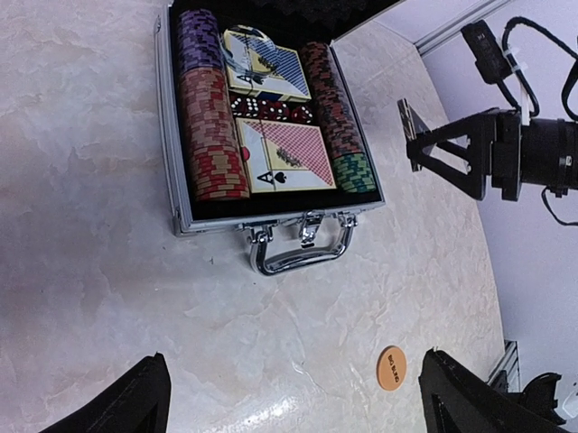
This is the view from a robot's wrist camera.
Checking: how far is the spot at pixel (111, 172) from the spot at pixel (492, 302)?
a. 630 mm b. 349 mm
a

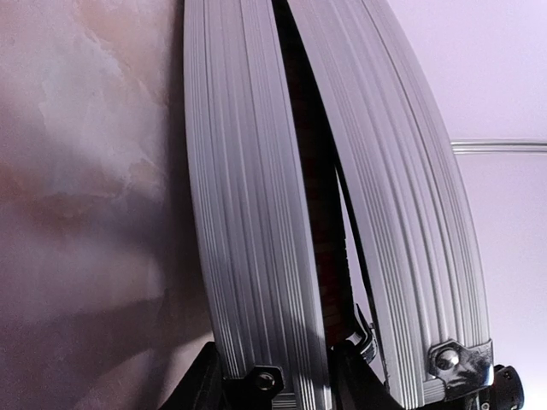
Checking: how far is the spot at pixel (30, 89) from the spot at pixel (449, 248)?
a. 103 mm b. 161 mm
a

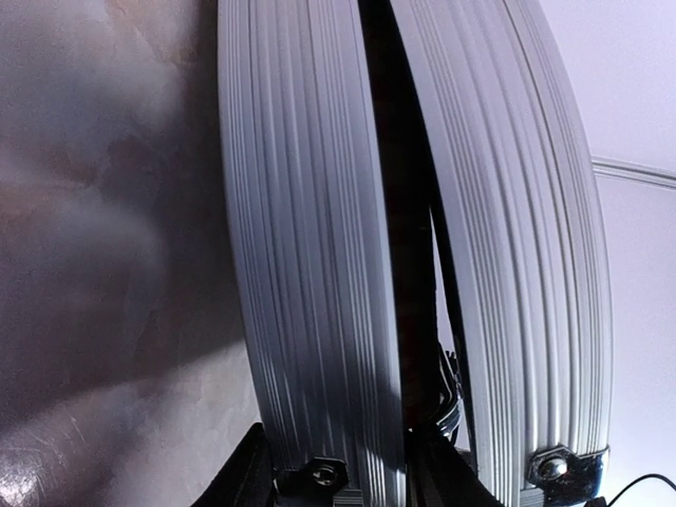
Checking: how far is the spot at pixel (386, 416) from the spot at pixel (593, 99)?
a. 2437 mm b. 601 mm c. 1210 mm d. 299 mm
b

